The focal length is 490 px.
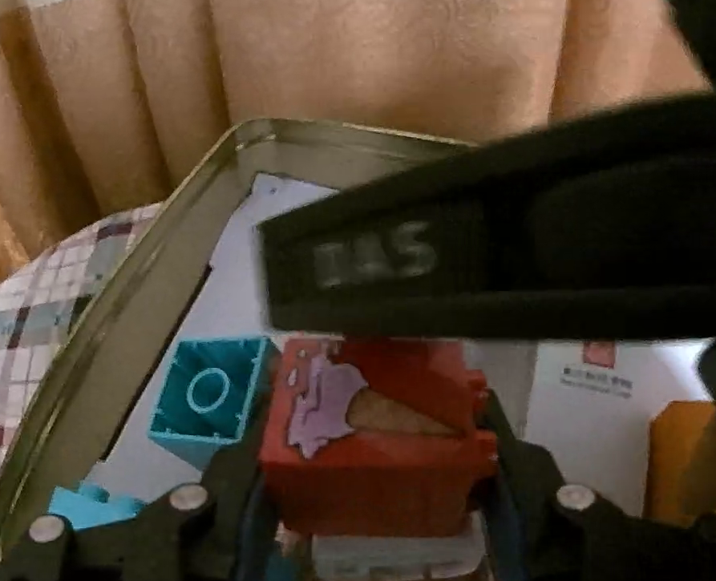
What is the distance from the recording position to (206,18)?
0.700ft

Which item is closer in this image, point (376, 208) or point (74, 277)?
point (376, 208)

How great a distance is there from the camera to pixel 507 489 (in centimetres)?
8.1

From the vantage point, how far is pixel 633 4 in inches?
9.09

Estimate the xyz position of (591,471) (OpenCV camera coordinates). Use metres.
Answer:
(0.065, 0.051, 0.119)

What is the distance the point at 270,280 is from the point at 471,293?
0.041m

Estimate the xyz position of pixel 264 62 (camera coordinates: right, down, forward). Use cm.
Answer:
(-4.8, -11.5, 22.7)

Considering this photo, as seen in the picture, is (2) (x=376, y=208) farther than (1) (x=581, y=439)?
No

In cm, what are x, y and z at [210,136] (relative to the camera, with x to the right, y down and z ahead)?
(-8.7, -8.9, 26.7)

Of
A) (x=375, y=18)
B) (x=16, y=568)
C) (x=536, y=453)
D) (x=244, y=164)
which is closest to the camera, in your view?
(x=16, y=568)

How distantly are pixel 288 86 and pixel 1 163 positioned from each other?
0.194 m

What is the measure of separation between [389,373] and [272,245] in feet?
0.123

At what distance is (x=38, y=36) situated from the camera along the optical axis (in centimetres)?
21.1

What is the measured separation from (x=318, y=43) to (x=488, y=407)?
205 mm

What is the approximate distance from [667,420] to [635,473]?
0.059 feet

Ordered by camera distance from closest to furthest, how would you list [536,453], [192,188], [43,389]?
[536,453] < [43,389] < [192,188]

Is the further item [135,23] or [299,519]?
[135,23]

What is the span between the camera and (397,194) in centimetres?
6.1

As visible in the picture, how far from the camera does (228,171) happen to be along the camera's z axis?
195mm

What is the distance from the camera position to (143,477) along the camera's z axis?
5.85 inches

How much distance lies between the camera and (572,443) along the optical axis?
0.411 feet

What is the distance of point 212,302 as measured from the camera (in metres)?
0.192
